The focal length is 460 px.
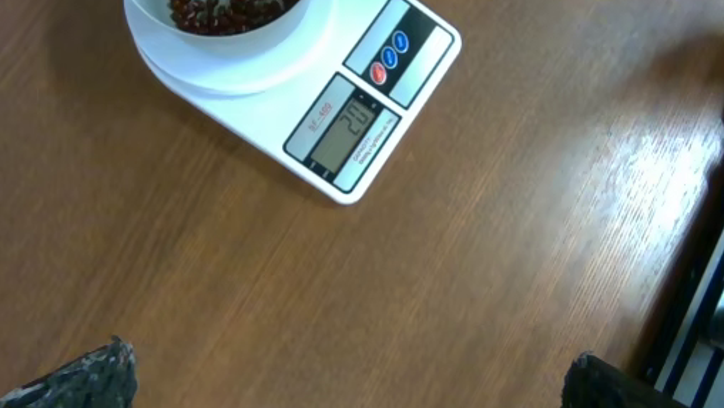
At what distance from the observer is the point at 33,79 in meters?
0.34

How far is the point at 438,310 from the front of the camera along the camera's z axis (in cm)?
31.6

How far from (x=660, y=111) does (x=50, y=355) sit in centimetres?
46.8

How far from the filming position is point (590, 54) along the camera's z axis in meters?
0.36

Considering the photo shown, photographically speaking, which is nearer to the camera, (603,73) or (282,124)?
(282,124)

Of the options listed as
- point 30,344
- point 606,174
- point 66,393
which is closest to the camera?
point 66,393

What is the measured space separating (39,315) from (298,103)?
0.23 metres

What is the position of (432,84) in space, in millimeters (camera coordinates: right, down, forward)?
(50, -85, 332)

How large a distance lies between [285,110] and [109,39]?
0.15 m

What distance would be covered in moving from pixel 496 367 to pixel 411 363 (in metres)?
0.06

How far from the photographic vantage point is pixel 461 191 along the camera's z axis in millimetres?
333

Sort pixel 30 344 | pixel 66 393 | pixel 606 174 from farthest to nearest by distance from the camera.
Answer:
pixel 606 174 > pixel 30 344 > pixel 66 393

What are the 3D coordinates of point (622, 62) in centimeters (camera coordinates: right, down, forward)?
(20.0, -10.9, 35.8)

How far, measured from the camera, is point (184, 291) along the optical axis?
31.1 centimetres

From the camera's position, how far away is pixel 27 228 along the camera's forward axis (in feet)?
1.03

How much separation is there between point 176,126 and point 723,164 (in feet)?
1.33

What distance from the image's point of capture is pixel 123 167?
0.33m

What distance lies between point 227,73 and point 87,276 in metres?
0.17

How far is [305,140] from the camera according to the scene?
12.32 inches

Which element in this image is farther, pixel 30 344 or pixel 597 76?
pixel 597 76

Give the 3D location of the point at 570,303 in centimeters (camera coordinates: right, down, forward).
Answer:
(14.6, 6.9, 32.2)

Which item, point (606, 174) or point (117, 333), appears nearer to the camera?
point (117, 333)

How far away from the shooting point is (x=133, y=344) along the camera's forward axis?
303mm
